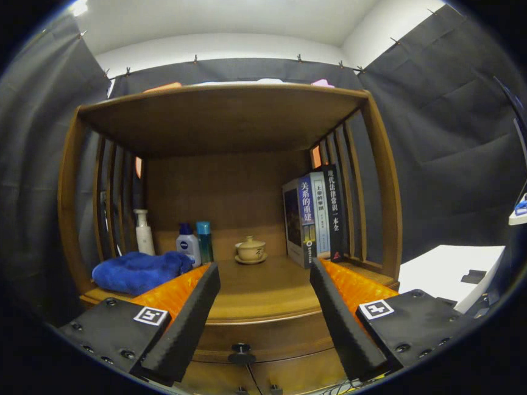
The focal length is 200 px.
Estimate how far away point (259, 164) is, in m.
0.58
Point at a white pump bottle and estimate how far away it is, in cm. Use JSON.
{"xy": [145, 232], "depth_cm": 43.0}
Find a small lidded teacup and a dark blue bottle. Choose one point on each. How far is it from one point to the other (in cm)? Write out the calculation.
Small lidded teacup: pixel (250, 250), depth: about 45.8 cm
Dark blue bottle: pixel (187, 242), depth: about 45.2 cm
Gap in the image plane: about 15.6 cm
Depth gap = 45.8 - 45.2 = 0.6 cm
Total distance = sqrt(gap in the image plane^2 + depth gap^2) = sqrt(15.6^2 + 0.6^2) = 15.6 cm
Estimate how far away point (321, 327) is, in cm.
20.3
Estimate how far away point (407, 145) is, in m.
0.93
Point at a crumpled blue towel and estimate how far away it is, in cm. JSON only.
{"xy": [138, 271], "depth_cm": 25.2}
